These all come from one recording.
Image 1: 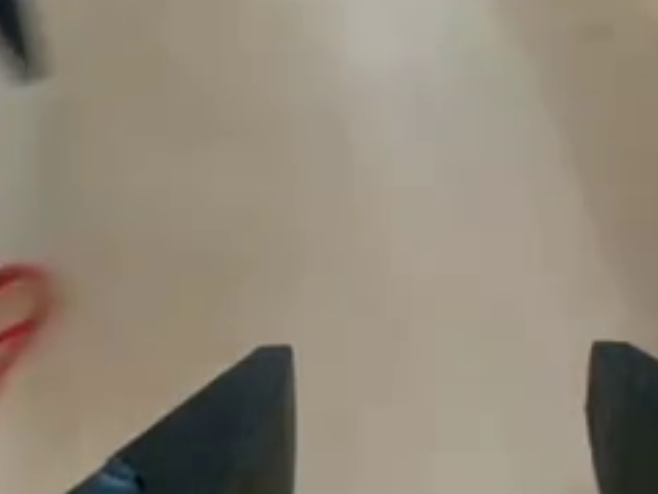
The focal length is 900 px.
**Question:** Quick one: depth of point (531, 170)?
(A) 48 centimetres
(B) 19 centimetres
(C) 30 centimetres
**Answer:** (C) 30 centimetres

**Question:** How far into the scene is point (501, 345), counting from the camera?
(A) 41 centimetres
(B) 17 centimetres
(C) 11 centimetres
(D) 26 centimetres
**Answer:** (D) 26 centimetres

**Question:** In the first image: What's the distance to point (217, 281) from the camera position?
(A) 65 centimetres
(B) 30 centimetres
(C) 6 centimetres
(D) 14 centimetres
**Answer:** (B) 30 centimetres

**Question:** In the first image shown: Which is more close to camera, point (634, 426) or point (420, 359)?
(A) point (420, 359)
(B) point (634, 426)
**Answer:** (B) point (634, 426)

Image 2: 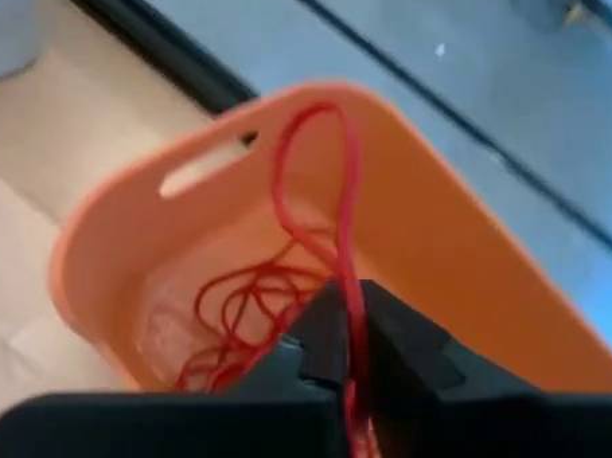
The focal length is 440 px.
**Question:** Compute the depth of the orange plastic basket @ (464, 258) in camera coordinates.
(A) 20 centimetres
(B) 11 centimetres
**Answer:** (A) 20 centimetres

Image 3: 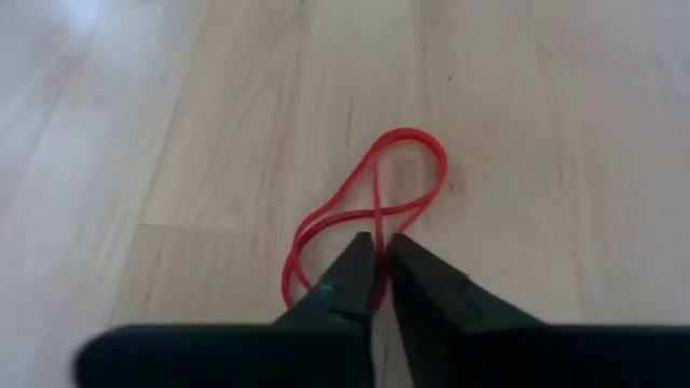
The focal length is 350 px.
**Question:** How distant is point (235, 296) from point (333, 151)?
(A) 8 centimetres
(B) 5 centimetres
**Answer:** (B) 5 centimetres

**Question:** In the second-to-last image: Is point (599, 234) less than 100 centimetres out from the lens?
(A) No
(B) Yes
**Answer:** (A) No

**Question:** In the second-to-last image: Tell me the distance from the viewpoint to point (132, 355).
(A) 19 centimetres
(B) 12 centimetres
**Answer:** (A) 19 centimetres

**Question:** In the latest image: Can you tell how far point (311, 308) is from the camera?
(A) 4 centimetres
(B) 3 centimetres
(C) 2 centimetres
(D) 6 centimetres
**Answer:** (D) 6 centimetres

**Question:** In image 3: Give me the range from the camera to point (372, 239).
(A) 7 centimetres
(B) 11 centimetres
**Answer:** (B) 11 centimetres

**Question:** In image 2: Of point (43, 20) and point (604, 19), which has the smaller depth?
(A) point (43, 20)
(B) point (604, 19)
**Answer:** (A) point (43, 20)

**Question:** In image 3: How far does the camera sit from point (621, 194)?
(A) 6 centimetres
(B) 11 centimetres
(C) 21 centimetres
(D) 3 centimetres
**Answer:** (B) 11 centimetres

